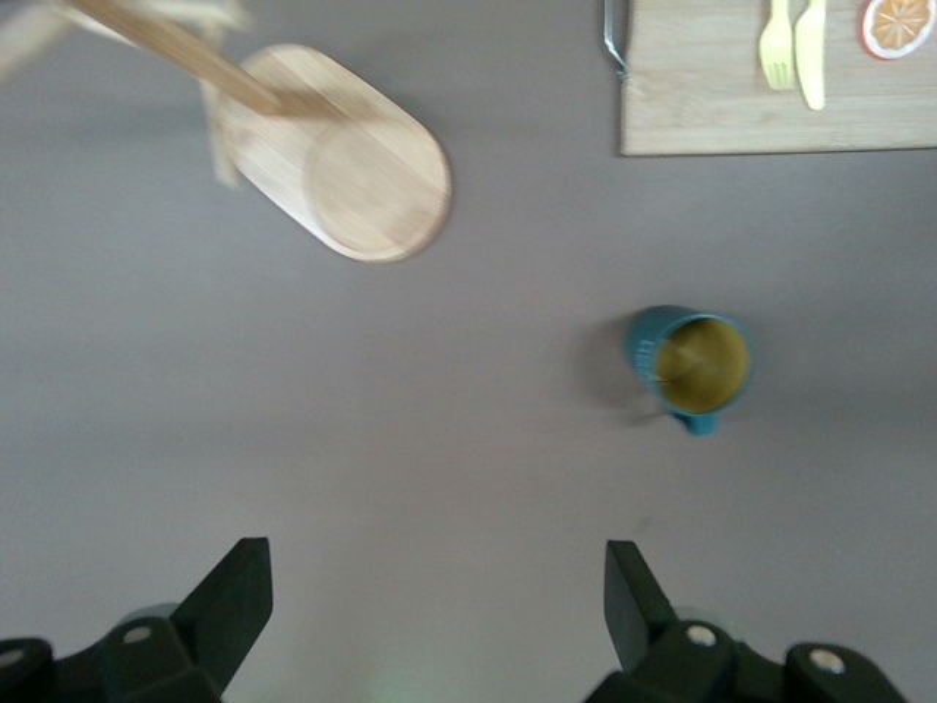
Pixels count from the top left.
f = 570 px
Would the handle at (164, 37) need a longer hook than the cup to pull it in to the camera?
No.
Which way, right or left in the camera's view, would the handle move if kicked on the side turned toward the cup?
Left.
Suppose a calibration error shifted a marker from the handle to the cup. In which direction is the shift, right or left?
Right.
